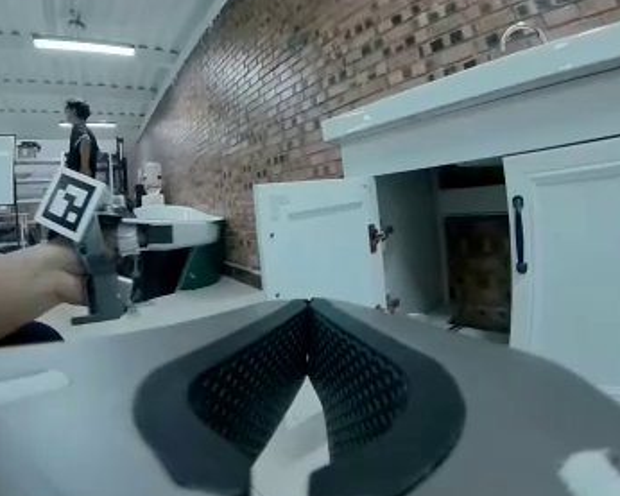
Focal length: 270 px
Question: Range to the point at <368, 72>? Tell me briefly.
Answer: Estimated at 911 mm.

Question: What's the z-distance of the point at <319, 120> from the camera? Answer in a sentence.
Answer: It's roughly 1175 mm from the lens.

Question: Does the point at <217, 38> appear deeper in the image than the point at <303, 97>?
Answer: yes

